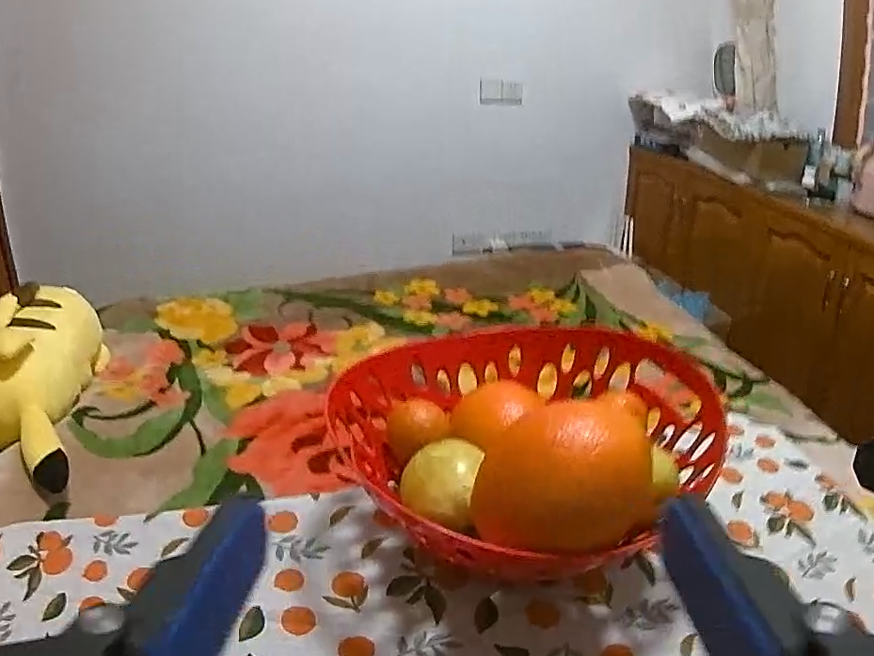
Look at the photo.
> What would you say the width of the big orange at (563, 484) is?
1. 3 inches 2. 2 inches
1. 3 inches
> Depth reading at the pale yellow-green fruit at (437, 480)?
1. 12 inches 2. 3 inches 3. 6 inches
1. 12 inches
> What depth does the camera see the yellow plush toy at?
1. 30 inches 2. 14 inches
1. 30 inches
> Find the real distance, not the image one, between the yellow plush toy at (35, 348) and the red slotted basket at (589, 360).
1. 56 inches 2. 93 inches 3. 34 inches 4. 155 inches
3. 34 inches
